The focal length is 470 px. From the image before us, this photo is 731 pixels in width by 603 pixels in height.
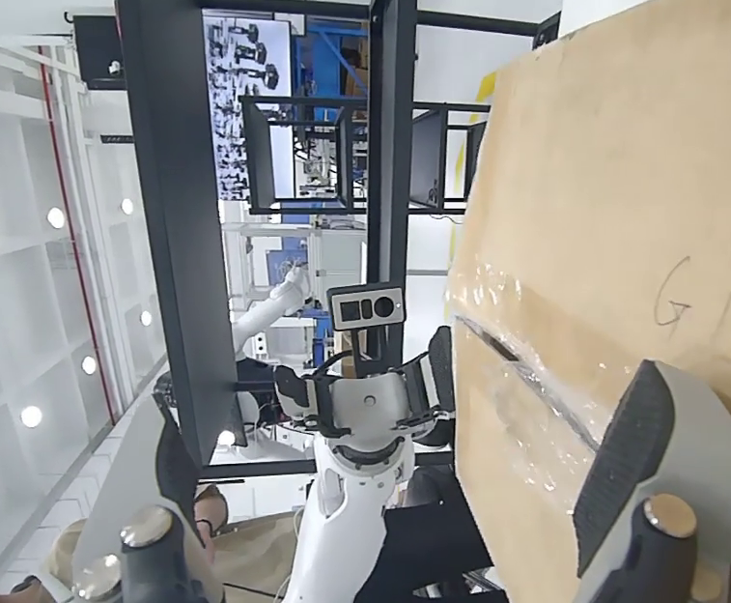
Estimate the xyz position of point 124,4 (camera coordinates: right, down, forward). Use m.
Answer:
(-0.285, -0.347, 0.595)

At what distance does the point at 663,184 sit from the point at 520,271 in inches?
2.89

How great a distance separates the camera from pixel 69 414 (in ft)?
15.767

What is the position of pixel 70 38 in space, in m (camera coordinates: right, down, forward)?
(-1.874, -1.653, 3.213)

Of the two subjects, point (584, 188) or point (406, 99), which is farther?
point (406, 99)

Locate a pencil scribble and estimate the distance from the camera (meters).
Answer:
[713,311], 0.087 meters

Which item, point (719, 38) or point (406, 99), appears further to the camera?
point (406, 99)

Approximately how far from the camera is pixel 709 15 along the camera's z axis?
0.329ft

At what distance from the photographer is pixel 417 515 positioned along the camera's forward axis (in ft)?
2.723

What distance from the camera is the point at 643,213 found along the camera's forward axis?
11.0 cm

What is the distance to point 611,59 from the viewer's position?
0.128 meters

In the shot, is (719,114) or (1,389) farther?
(1,389)

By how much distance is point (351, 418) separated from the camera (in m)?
0.343

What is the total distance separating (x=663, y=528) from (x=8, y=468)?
5.557 m

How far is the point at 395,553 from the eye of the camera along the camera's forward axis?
774 millimetres

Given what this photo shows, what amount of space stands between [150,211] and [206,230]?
16.8 centimetres

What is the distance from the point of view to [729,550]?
0.064 m

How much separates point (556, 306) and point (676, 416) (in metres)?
0.079
